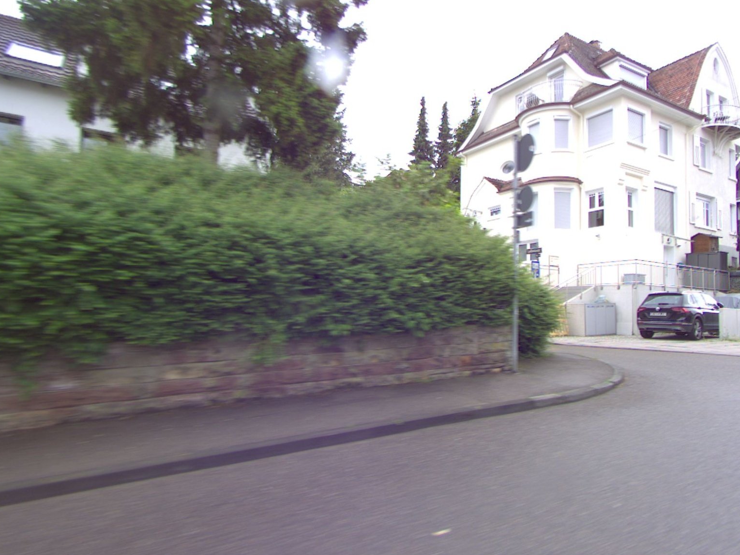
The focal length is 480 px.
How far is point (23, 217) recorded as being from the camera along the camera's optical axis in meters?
4.47

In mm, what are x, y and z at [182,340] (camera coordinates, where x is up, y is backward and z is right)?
(-680, -5361, -2112)

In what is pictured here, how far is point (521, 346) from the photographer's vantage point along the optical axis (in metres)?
9.87

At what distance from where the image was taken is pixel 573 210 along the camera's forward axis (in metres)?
23.6

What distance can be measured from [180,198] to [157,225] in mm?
435

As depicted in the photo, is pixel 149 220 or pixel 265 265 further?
pixel 265 265

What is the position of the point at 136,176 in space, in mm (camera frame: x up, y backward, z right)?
(1144, -5654, -2765)

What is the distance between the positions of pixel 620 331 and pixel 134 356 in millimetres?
18385

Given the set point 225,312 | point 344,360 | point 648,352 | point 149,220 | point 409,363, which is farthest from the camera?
point 648,352

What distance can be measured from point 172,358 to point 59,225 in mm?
1703

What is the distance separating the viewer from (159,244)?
200 inches

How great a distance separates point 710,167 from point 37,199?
105ft

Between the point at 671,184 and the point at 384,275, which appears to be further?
the point at 671,184

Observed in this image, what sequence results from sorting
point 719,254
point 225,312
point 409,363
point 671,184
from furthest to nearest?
point 671,184 → point 719,254 → point 409,363 → point 225,312

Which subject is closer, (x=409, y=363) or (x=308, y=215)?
(x=308, y=215)

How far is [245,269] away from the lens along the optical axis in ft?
18.4

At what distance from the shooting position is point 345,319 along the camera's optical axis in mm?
6239

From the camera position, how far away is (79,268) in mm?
4698

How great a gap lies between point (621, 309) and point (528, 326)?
40.4ft

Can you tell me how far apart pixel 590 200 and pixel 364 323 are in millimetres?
22333

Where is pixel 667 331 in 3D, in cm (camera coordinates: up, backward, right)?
(-199, -1831, 1144)

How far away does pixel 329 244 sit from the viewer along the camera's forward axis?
241 inches

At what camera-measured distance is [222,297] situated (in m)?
5.48
